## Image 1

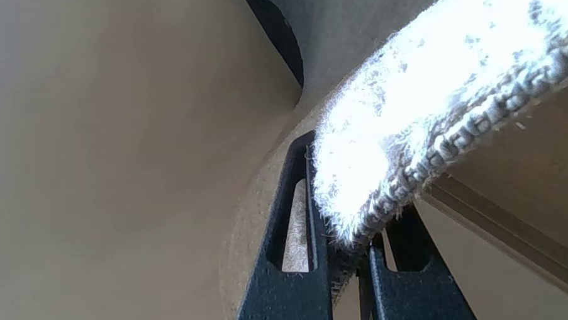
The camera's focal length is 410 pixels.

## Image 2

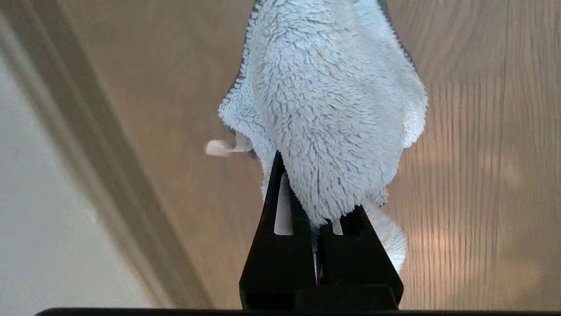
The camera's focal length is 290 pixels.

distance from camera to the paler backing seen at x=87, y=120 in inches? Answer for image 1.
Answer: Relative to the camera, the paler backing seen at x=87, y=120 sits at a depth of 12.0 inches.
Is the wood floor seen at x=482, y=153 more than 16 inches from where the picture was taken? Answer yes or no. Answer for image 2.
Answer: no
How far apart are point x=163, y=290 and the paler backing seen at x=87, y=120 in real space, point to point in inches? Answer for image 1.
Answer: The Euclidean distance from point x=163, y=290 to the paler backing seen at x=87, y=120 measures 10.0 inches.
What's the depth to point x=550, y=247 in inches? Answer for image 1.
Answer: The range from the camera to point x=550, y=247 is 25.4 inches.
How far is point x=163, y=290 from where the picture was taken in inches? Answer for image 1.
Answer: The depth of point x=163, y=290 is 18.9 inches.
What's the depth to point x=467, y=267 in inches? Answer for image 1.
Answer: From where the picture was taken, point x=467, y=267 is about 28.8 inches away.
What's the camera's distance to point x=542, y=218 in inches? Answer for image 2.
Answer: Point x=542, y=218 is at a depth of 10.6 inches.
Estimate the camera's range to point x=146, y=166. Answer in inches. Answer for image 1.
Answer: Point x=146, y=166 appears at a camera distance of 14.4 inches.
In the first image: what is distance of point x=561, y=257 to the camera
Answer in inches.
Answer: From where the picture was taken, point x=561, y=257 is about 24.9 inches away.
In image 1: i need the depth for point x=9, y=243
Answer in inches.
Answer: Point x=9, y=243 has a depth from the camera of 12.4 inches.
